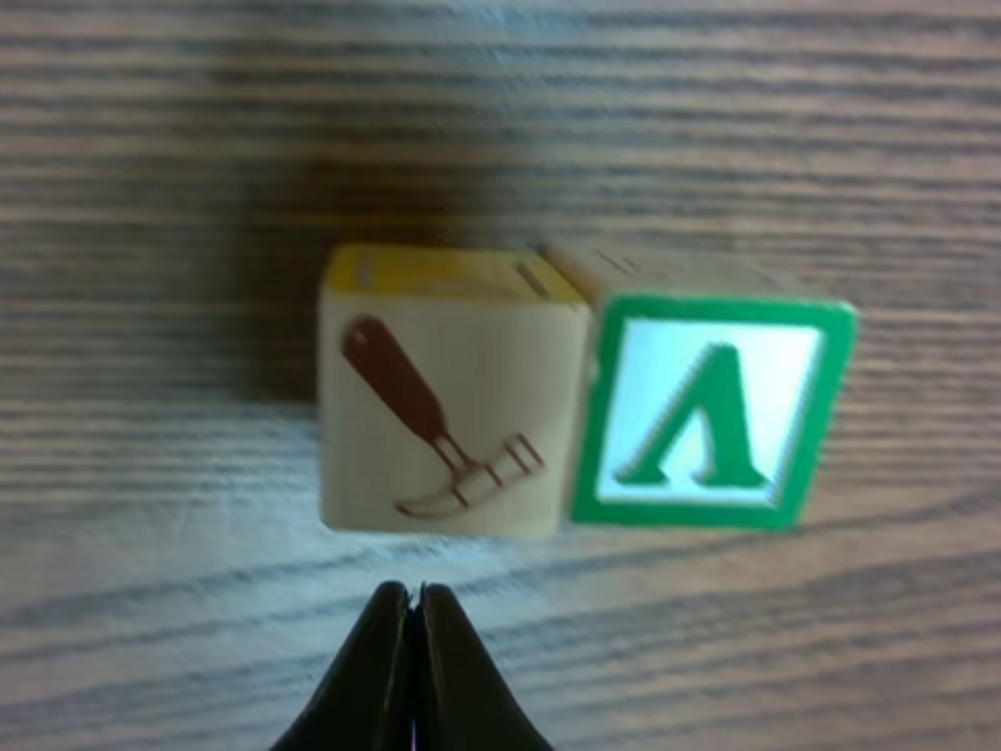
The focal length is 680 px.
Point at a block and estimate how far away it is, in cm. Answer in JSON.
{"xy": [451, 324], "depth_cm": 7.3}
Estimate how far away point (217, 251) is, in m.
0.10
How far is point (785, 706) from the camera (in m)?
0.14
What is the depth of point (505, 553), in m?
0.12
